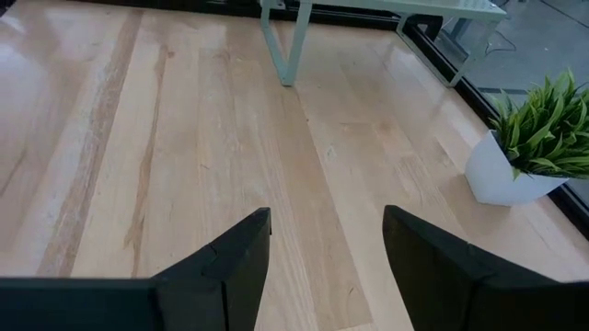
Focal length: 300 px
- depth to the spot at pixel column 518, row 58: 291.1 cm.
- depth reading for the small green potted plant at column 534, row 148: 28.1 cm.
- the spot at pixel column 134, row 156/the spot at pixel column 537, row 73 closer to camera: The spot at pixel column 134, row 156.
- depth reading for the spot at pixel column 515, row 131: 30.1 cm.
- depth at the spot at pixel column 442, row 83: 54.0 cm.
